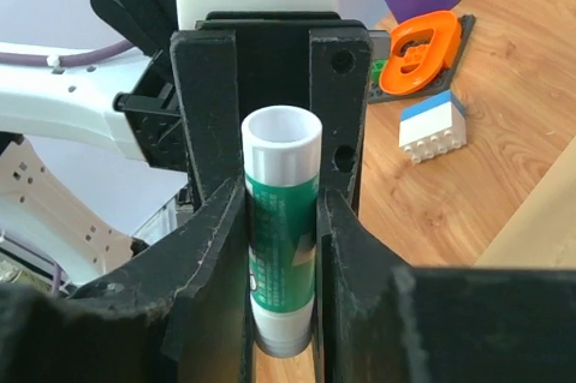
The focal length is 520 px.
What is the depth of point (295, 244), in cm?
13.8
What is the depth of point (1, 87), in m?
0.34
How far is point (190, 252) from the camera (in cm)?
9.3
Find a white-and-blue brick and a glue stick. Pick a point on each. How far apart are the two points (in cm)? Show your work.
White-and-blue brick: pixel (432, 121), depth ≈ 55.2 cm
Glue stick: pixel (279, 129), depth ≈ 13.0 cm
Gap across the image ≈ 14.3 cm
Depth gap = 55.2 - 13.0 = 42.2 cm
Straight-line distance = sqrt(gap across the image^2 + depth gap^2) = sqrt(14.3^2 + 42.2^2) = 44.6 cm
